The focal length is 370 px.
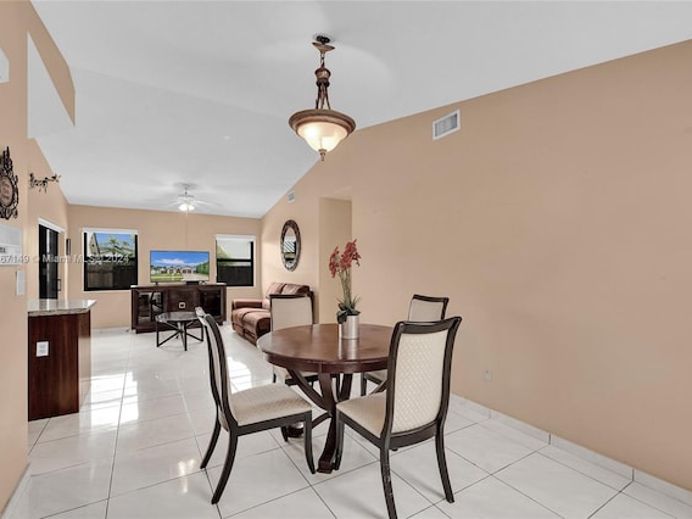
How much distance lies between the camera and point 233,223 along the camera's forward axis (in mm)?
8256

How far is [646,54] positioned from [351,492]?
120 inches

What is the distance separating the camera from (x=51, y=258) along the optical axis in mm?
5929

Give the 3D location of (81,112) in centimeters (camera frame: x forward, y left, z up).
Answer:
(402, 279, 155)

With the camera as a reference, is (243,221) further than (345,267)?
Yes

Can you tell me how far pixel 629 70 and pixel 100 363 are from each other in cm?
612

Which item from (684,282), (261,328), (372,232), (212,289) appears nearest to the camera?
(684,282)

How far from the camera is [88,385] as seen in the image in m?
3.79

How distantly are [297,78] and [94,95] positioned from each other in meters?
2.18

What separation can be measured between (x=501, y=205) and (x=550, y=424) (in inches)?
66.2

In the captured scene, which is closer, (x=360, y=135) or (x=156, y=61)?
(x=156, y=61)

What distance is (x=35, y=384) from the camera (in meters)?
3.16

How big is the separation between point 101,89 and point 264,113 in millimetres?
1534

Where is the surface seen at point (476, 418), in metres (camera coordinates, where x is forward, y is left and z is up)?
(3.04, -1.11, -1.34)

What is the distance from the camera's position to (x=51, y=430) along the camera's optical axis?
295 cm

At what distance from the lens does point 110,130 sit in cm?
446

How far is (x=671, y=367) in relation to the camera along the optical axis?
1.97m

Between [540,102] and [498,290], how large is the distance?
4.78ft

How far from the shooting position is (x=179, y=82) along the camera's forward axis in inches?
129

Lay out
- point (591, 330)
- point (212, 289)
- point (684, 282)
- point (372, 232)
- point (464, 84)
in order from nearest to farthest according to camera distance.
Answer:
point (684, 282)
point (591, 330)
point (464, 84)
point (372, 232)
point (212, 289)

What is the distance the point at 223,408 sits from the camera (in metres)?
2.09

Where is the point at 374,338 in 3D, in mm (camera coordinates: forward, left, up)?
(2604, -210, -560)
